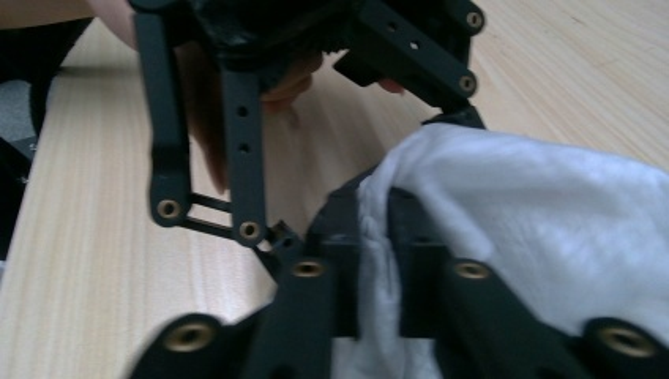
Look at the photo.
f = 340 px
I want to know how far pixel 235,231 is from the camera. Tell me briefly.
Maybe 9.5 cm.
I want to know how far pixel 592,46 is from the camera. Tell me briefly.
Maybe 21.0 cm.
I want to know how far pixel 649,112 is from the camera. Tell me briefly.
Maybe 17.5 cm.
I want to know how far pixel 404,125 is from the camera. Tell me briefly.
Maybe 18.3 cm.
